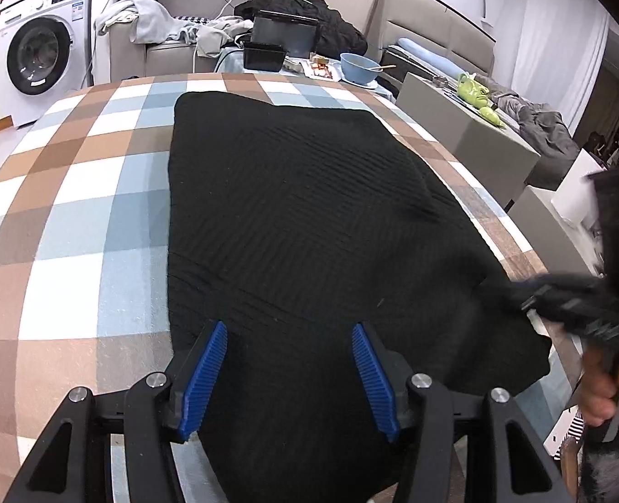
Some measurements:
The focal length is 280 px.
Which of these two is further from the camera: the spot at pixel (322, 14), the spot at pixel (97, 210)?

the spot at pixel (322, 14)

Which of these two is further from the camera: the spot at pixel (509, 131), the spot at pixel (384, 53)?

the spot at pixel (384, 53)

Which of these two is further from the camera: the spot at pixel (233, 378), the spot at pixel (246, 46)?

the spot at pixel (246, 46)

what depth is the spot at pixel (422, 354) at

15.7cm

